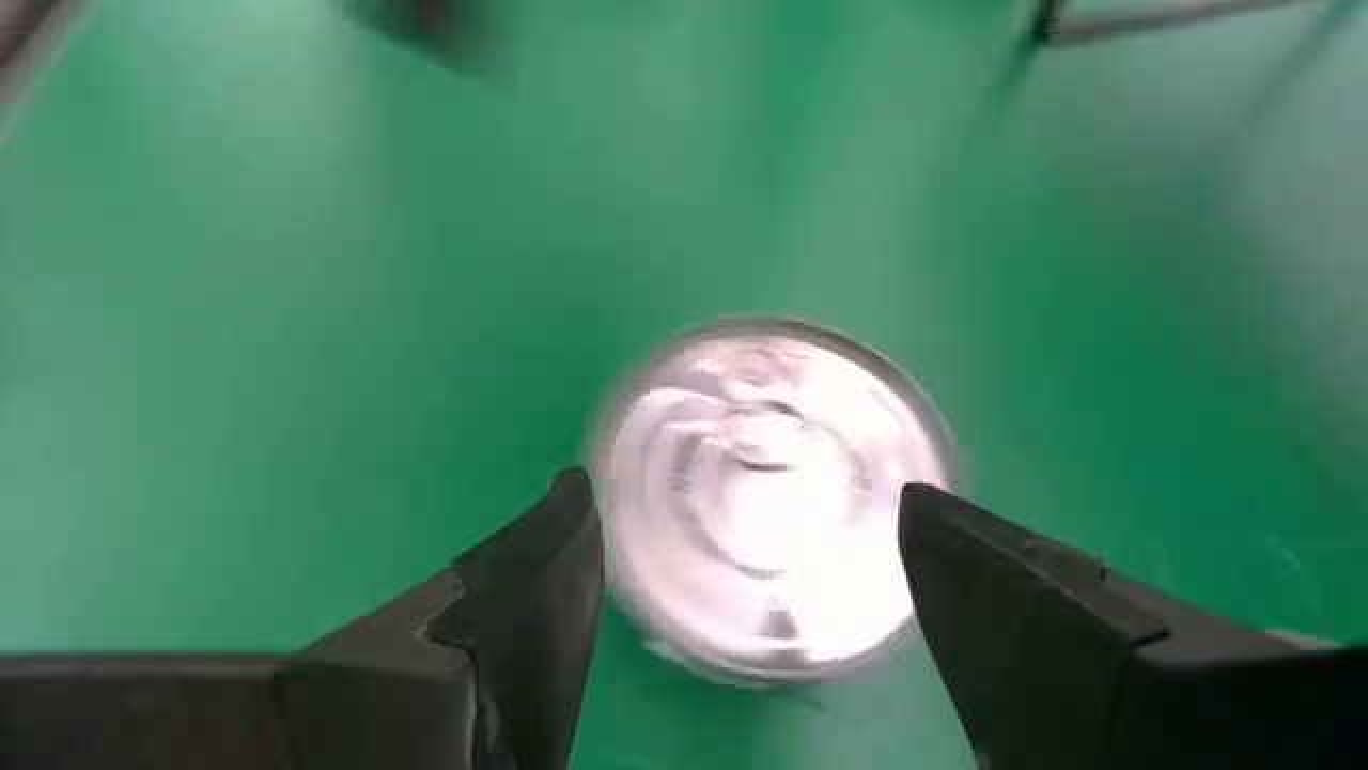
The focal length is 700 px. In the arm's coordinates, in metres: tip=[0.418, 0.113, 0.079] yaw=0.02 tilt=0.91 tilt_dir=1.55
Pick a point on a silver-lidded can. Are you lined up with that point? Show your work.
Silver-lidded can: pixel (729, 570)
Going straight down, the gripper lands at: (722, 616)
Offset right in the image ≈ 0.002 m
Offset up in the image ≈ 0.012 m
Image right, in the arm's axes = (cos(yaw), sin(yaw)) = (cos(0.02), sin(0.02)) = (1.000, 0.020)
Image up, in the arm's axes = (-sin(yaw), cos(yaw)) = (-0.020, 1.000)
Move = offset right * image right + offset up * image up = 0.002 * (1.000, 0.020) + 0.012 * (-0.020, 1.000) = (0.002, 0.012) m
Target = tip + move = (0.418, 0.113) + (0.002, 0.012) = (0.420, 0.125) m
Distance to move = sqrt(0.002^2 + 0.012^2) = 0.012 m
Lined up (within 0.02 m)? 0.012 < 0.02, so yes
